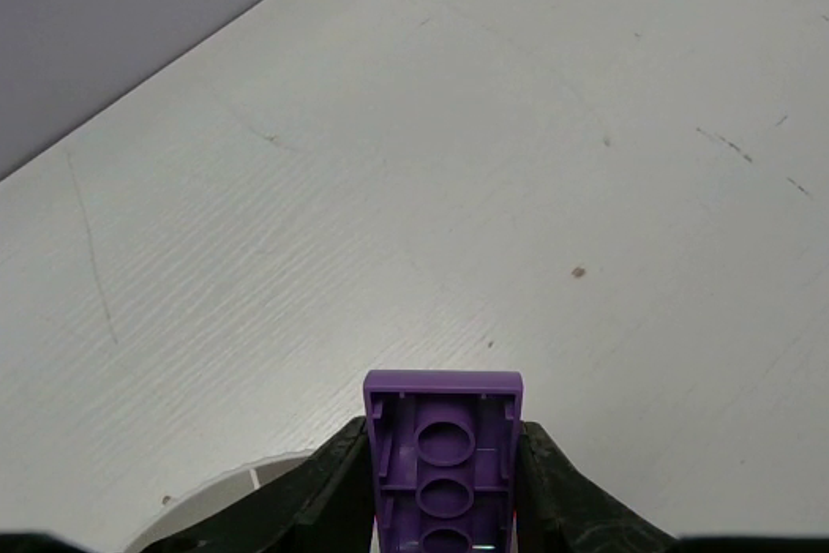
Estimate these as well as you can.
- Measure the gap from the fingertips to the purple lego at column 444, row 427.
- 16 millimetres
